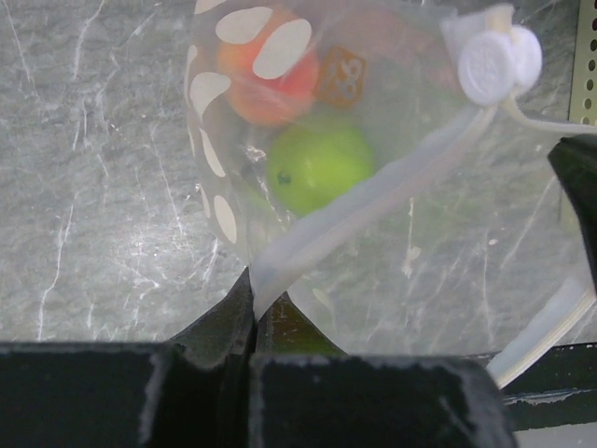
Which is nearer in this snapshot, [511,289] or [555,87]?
[555,87]

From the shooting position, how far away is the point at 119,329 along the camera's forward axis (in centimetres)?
38.8

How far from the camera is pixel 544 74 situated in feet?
1.151

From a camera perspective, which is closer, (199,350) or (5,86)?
(199,350)

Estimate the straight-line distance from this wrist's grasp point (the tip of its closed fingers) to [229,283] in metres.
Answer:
0.245

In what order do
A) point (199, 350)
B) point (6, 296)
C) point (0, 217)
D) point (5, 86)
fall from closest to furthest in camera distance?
point (199, 350)
point (5, 86)
point (0, 217)
point (6, 296)

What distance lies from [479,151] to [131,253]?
33.0 cm

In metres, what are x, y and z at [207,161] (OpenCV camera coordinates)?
(-0.078, -0.054, 0.343)

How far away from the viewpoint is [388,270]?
1.309 feet

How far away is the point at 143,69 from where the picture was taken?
0.312 meters

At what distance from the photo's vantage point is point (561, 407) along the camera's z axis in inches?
19.06

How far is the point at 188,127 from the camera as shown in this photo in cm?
33.1

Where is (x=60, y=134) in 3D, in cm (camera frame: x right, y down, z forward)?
(-19.6, -7.3, 32.1)

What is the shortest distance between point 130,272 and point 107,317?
0.056 m

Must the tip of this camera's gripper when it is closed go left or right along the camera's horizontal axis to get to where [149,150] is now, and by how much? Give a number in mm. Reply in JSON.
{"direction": "left", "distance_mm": 112}

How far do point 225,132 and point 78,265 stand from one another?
0.604ft

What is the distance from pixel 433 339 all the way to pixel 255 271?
0.359 metres

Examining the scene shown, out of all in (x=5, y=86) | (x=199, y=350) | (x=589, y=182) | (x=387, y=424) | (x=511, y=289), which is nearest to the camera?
(x=387, y=424)

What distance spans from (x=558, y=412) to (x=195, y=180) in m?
0.497

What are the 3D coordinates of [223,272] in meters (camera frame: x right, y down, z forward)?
(-0.071, 0.046, 0.379)

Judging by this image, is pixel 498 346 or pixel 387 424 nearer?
pixel 387 424

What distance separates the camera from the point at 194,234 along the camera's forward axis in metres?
0.363

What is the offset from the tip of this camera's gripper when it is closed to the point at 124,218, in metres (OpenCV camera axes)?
(-0.142, -0.023, 0.202)

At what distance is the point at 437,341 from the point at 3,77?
468mm

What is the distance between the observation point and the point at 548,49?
344 mm

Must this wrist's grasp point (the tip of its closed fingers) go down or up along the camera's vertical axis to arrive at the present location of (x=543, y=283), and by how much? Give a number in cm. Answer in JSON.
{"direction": "down", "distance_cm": 4.3}

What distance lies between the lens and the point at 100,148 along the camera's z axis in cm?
32.8
